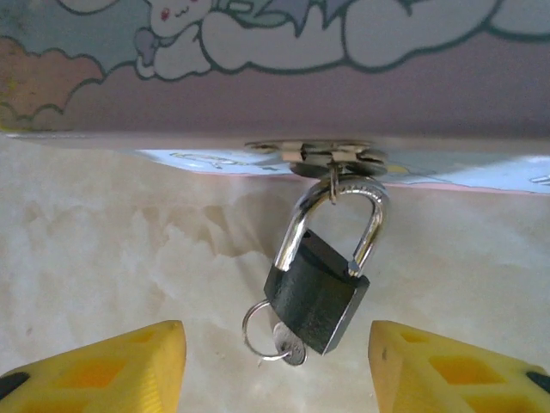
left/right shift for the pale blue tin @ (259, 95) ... left: 3 mm
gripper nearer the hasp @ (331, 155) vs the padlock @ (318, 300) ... the padlock
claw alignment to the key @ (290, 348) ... right: 5 mm / down: 28 mm
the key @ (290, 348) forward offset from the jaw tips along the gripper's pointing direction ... 21 mm
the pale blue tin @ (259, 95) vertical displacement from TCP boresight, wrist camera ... up: 65 mm
